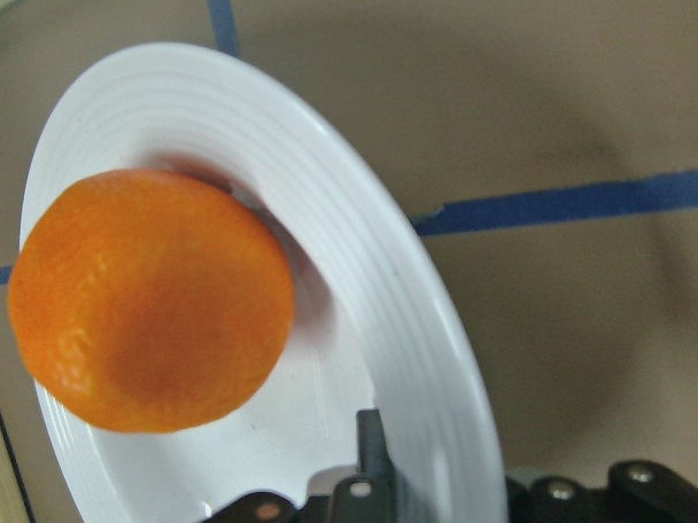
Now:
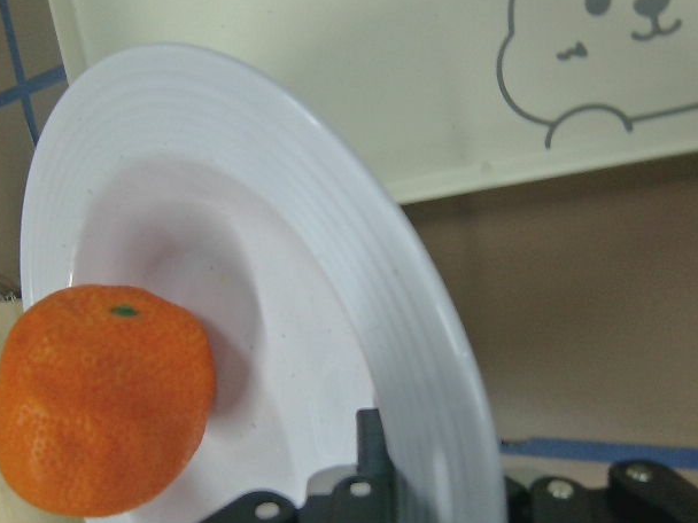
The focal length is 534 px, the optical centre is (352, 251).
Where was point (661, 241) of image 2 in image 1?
out of view
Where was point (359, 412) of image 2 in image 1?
moved
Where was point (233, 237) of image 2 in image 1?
out of view
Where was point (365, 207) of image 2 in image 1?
moved
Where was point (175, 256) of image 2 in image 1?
out of view
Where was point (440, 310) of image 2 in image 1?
moved
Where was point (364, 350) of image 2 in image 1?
moved
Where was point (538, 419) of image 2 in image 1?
[451, 177]
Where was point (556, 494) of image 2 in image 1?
on the gripper
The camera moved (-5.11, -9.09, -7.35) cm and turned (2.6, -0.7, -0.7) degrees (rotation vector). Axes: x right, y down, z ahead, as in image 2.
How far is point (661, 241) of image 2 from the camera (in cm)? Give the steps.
Match in image 1: out of view, so can't triangulate
Depth by eye ≈ 20.5 cm
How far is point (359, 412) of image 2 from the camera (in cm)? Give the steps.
Match in image 1: it moved, so can't triangulate
Depth by eye ≈ 15.7 cm
